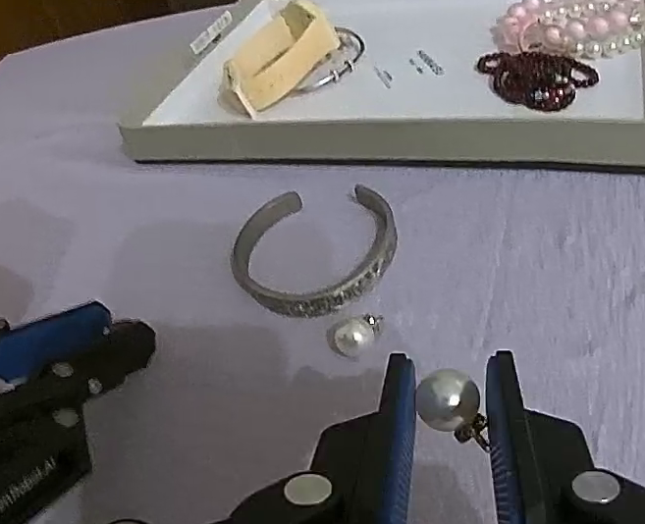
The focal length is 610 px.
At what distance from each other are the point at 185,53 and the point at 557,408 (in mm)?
309

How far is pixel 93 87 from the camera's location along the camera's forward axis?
45.0 cm

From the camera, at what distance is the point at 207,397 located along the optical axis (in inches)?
8.27

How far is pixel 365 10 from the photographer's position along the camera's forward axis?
1.292 feet

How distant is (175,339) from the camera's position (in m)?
0.234

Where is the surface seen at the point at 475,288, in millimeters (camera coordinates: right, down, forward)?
(53, 10, 207)

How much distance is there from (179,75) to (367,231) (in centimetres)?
19.3

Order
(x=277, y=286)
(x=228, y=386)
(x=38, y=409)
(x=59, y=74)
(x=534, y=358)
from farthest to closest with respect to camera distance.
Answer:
(x=59, y=74) > (x=277, y=286) > (x=228, y=386) > (x=534, y=358) > (x=38, y=409)

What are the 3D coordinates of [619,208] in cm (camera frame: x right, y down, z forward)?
(11.3, -2.0, 21.0)

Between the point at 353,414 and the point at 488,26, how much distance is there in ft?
0.840

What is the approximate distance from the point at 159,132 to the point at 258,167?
60mm

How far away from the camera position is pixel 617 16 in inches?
10.72

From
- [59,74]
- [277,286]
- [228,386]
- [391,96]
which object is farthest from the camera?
[59,74]

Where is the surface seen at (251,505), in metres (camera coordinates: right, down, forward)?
(-0.011, 0.033, 0.077)

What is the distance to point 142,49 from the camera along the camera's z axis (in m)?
0.478

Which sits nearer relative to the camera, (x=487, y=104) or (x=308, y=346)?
(x=308, y=346)

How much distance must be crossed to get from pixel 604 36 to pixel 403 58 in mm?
115

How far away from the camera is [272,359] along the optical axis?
21.4 centimetres

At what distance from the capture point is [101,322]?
0.750 ft

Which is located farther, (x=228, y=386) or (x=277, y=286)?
(x=277, y=286)

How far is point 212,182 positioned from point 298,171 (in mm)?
47

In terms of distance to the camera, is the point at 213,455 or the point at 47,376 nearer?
the point at 47,376

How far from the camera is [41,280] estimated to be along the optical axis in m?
0.291
